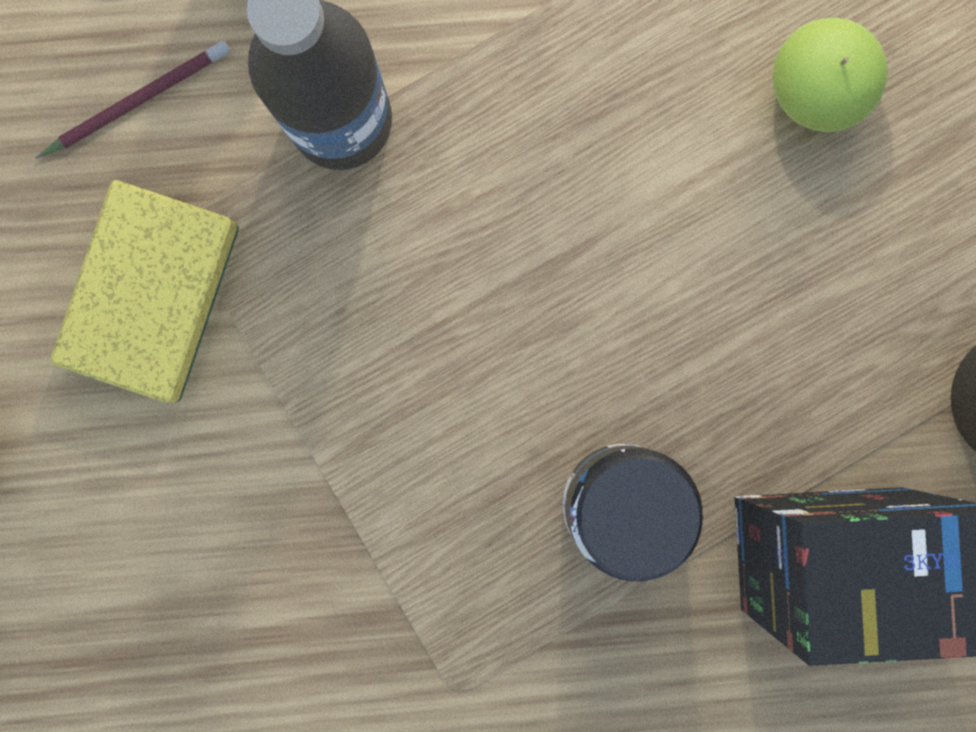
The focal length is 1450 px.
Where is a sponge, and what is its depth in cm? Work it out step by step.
Position in the image: (145, 292)
Edge pixels: (113, 385), (176, 200)
Apparent size = sqrt((176 - 113)**2 + (385 - 200)**2) = 195 px
Real size ~ 10.7 cm
Distance from the camera = focal length * real size / apparent size = 1450 * 10.7 / 195 = 79.6 cm
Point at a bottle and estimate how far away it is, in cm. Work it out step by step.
Position in the image: (319, 80)
Edge pixels: (259, 97), (375, 60)
Apparent size = sqrt((375 - 259)**2 + (97 - 60)**2) = 122 px
Real size ~ 5.7 cm
Distance from the camera = focal length * real size / apparent size = 1450 * 5.7 / 122 = 67.7 cm
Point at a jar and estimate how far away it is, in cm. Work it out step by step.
Position in the image: (633, 511)
Edge pixels: (563, 512), (702, 512)
Apparent size = 702 - 563 = 139 px
Real size ~ 7.4 cm
Distance from the camera = focal length * real size / apparent size = 1450 * 7.4 / 139 = 77.2 cm
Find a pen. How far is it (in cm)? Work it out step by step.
Position in the image: (137, 98)
Edge pixels: (35, 158), (227, 45)
Apparent size = sqrt((227 - 35)**2 + (158 - 45)**2) = 223 px
Real size ~ 12.7 cm
Distance from the camera = focal length * real size / apparent size = 1450 * 12.7 / 223 = 82.6 cm
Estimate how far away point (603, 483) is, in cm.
72.5
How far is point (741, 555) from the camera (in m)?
0.811
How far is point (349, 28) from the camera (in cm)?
67.4
